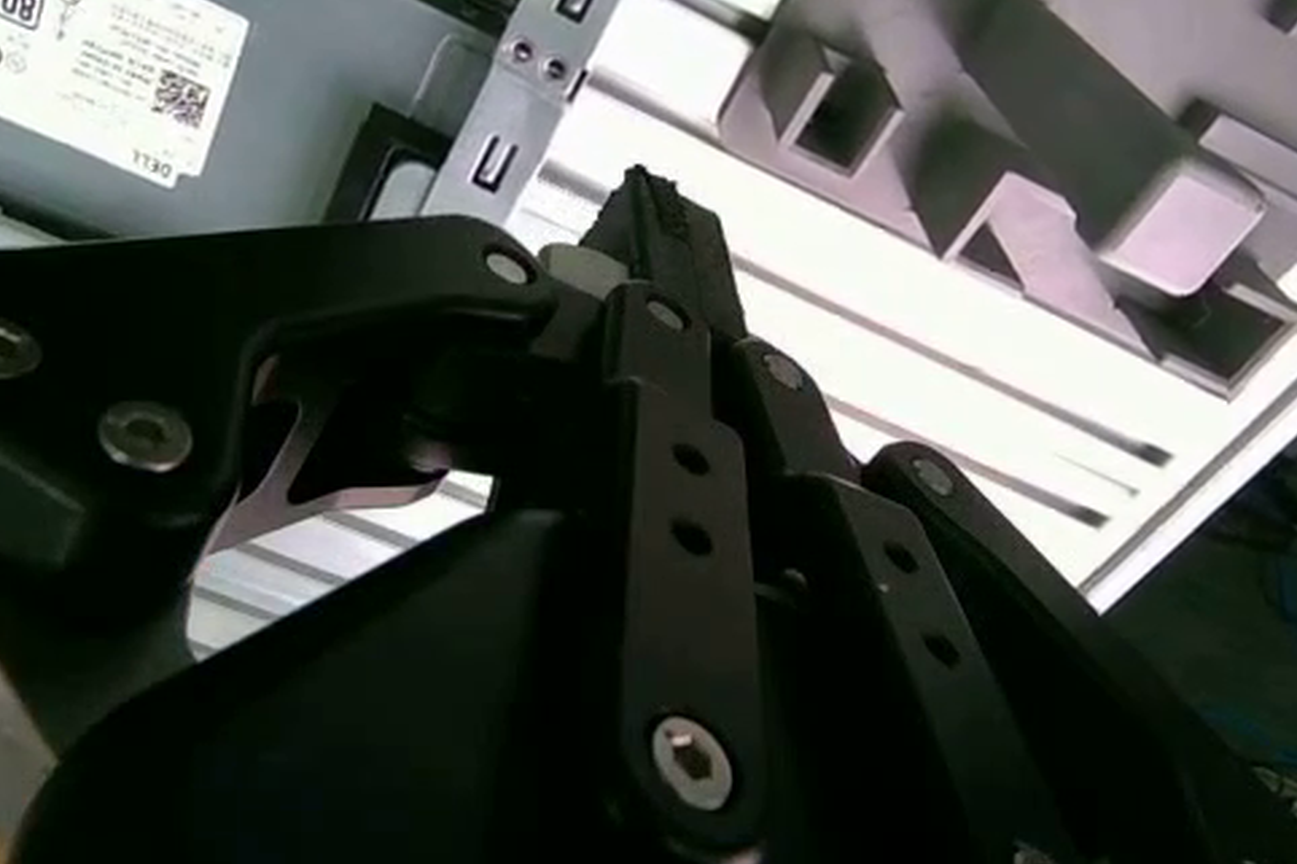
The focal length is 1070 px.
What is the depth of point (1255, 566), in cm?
157.4
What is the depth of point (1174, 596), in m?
1.616
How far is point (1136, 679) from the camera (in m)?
0.095
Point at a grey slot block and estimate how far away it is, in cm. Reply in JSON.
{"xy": [1163, 208], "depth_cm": 23.0}
